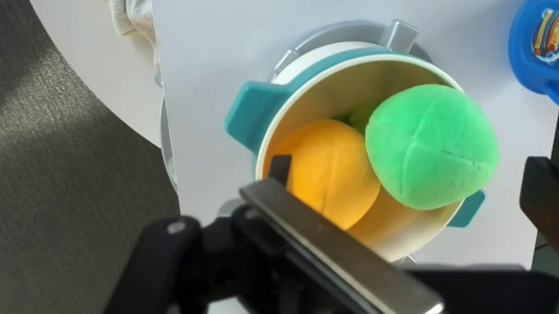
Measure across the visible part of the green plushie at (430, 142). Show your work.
Physical size ≈ 5.8 cm
Edges: (407, 89), (456, 201)
Apparent size = sqrt((456 - 407)^2 + (201 - 89)^2) = 122 px
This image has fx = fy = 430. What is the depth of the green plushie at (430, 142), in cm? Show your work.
Depth = focal length * physical size / apparent size = 430 * 5.8 / 122 = 20.4 cm
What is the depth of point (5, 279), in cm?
152.7
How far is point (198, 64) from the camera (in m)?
0.270
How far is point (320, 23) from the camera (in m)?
0.280
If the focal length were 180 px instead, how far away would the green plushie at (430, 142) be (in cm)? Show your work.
Depth = focal length * physical size / apparent size = 180 * 5.8 / 122 = 8.6 cm
